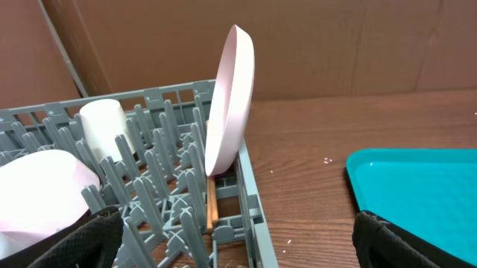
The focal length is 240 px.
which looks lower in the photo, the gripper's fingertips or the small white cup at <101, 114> the gripper's fingertips
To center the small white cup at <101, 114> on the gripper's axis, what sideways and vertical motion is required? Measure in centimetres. 20.3 cm left, 5.7 cm down
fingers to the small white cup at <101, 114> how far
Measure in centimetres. 33.6 cm
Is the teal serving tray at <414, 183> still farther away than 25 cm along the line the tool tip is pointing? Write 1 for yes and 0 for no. 0
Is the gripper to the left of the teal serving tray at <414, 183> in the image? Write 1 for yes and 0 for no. 1
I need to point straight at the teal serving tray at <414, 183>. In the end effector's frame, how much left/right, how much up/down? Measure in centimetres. 23.3 cm right, 12.6 cm down
